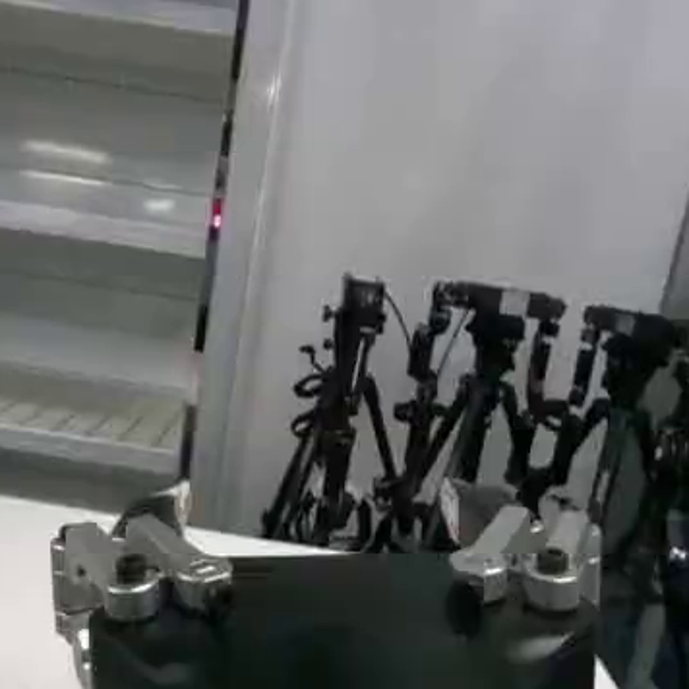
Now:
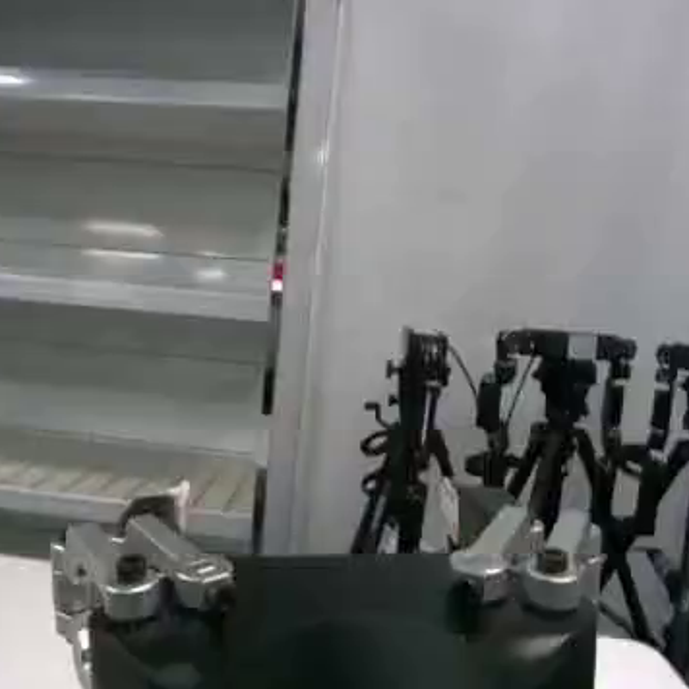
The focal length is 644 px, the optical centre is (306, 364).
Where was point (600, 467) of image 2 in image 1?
[522, 420]
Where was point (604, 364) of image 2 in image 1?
[534, 322]
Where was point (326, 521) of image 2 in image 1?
[256, 460]
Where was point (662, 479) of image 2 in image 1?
[578, 434]
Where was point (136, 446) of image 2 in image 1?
[66, 377]
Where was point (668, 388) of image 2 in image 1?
[591, 348]
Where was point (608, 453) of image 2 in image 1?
[531, 407]
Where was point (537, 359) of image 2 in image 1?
[470, 312]
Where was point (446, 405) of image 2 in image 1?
[378, 351]
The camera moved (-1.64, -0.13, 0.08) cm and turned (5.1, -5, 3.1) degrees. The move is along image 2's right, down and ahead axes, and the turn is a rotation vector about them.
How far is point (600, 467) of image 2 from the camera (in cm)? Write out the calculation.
In image 1: (522, 420)
Lens distortion: small
Corrected for the turn = (522, 420) rotated by (-5.1, 5, -3.1) degrees = (594, 467)
Shift in x = 594 - 600 = -6 px, too small to triangulate
Depth by eye ≈ 120.6 cm
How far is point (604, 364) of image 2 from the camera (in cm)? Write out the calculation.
In image 1: (534, 322)
Lens distortion: small
Corrected for the turn = (534, 322) rotated by (-5.1, 5, -3.1) degrees = (598, 365)
Shift in x = 598 - 604 = -6 px, too small to triangulate
Depth by eye ≈ 127.1 cm
